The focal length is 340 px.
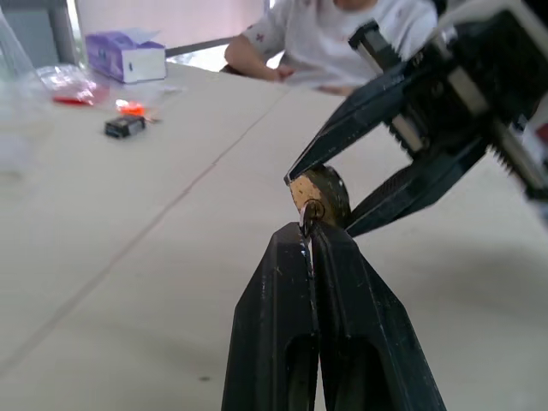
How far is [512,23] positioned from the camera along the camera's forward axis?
0.11m

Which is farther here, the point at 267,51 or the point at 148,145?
the point at 267,51

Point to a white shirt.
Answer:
(343, 38)

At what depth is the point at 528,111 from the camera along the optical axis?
0.12 metres

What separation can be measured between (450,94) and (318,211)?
74mm

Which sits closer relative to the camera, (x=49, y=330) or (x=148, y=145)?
(x=49, y=330)

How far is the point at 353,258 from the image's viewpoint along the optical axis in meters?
0.07

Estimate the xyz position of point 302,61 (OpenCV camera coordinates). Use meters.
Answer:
(0.077, -0.394, 0.909)

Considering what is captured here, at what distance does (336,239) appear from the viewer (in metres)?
0.08

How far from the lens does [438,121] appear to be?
0.13m

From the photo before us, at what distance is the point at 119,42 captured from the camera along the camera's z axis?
569mm

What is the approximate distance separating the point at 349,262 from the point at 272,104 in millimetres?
522

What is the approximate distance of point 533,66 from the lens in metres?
0.11

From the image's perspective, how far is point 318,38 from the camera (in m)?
0.89

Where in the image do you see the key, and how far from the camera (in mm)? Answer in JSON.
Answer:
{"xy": [312, 211], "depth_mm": 101}

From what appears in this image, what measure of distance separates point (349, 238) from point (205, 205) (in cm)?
25.0

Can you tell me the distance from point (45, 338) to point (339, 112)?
202 mm

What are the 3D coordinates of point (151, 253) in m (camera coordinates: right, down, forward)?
(-0.093, 0.035, 0.257)

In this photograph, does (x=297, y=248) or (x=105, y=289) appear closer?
(x=297, y=248)
